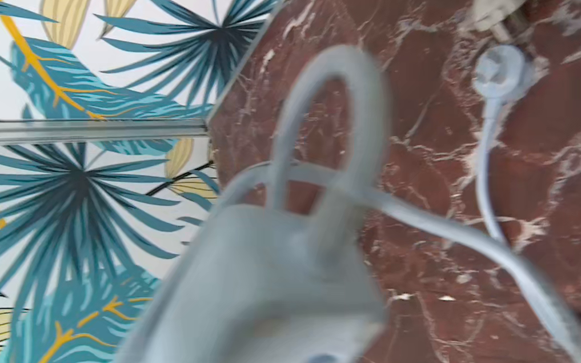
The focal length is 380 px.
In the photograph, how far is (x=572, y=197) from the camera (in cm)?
28.2

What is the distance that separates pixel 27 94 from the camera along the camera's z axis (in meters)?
0.646

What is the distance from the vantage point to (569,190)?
28.2cm

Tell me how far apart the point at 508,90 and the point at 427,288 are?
186mm

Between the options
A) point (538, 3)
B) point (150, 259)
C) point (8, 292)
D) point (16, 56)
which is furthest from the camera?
point (150, 259)

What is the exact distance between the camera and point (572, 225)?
0.928 feet

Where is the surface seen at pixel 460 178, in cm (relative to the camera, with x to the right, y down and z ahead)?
(14.7, -0.3, 35.1)

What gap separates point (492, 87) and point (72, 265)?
28.67 inches

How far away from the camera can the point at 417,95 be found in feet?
1.248

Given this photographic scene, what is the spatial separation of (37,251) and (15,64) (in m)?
0.314

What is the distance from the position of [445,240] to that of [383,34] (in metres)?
0.204

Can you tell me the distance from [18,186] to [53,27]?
1.065 ft

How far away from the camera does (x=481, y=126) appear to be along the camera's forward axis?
1.087 ft

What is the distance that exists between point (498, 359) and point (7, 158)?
829 millimetres

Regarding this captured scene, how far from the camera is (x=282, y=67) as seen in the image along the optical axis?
1.878 ft

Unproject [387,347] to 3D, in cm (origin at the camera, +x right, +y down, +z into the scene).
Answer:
(10.6, 17.2, 43.8)

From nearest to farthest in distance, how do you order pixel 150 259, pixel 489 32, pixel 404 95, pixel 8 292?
pixel 489 32, pixel 404 95, pixel 8 292, pixel 150 259

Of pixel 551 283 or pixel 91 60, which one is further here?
pixel 91 60

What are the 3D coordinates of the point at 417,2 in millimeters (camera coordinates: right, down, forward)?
(118, -157, 372)

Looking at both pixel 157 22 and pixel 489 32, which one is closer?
pixel 489 32

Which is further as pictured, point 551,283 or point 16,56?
point 16,56

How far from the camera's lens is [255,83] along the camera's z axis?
2.122 feet

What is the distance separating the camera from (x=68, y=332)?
0.667 metres
